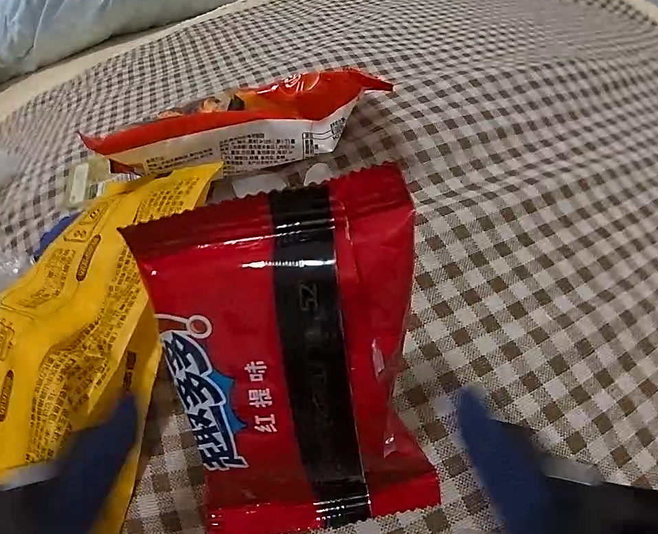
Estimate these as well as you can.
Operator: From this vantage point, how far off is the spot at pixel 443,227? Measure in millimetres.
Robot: 175 millimetres
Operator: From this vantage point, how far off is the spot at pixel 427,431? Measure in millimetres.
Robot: 123 millimetres
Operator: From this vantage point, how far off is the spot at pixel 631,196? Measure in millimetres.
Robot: 172 millimetres
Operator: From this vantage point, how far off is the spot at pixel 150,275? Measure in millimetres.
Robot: 92 millimetres
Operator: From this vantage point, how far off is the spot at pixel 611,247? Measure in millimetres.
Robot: 156 millimetres
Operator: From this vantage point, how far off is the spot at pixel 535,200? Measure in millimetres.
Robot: 178 millimetres
